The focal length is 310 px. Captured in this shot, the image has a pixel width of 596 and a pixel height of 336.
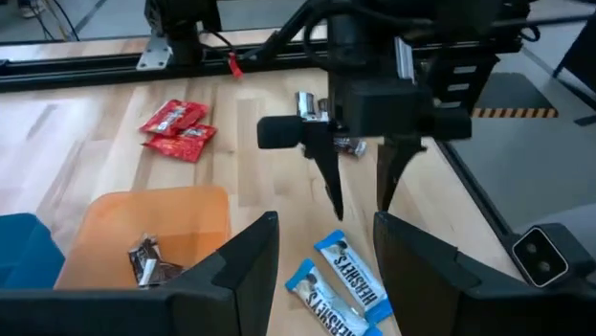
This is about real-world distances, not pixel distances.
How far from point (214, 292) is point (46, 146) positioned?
51.0 cm

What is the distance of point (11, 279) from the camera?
0.23 metres

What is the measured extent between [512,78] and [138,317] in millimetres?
2544

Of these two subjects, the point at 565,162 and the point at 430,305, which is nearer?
the point at 430,305

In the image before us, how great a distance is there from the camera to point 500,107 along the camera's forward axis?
1808 mm

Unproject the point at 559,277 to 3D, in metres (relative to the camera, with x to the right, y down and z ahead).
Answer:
(0.221, 0.092, 0.257)

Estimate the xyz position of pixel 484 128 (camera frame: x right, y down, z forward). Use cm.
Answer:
(103.1, -21.7, 169.9)

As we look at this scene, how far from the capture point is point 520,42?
0.60 meters

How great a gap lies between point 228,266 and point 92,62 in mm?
652

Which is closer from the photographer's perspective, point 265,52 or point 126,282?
point 126,282

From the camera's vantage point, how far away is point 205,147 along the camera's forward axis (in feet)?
1.41

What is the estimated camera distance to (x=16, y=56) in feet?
1.94

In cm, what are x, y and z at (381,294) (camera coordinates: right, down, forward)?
(7.6, 11.5, 27.9)

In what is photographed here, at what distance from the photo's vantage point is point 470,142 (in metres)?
1.62

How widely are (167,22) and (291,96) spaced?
22.3cm

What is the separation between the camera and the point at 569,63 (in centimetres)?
194.7

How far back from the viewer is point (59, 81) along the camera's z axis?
532 millimetres

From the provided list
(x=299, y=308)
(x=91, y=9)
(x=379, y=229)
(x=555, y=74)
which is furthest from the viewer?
(x=91, y=9)

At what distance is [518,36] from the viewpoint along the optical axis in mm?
599

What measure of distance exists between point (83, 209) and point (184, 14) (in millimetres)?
320

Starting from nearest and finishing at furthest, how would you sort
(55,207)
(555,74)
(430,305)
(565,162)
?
(430,305) → (55,207) → (565,162) → (555,74)

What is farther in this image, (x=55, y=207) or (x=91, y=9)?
(x=91, y=9)

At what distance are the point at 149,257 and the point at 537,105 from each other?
222.1cm
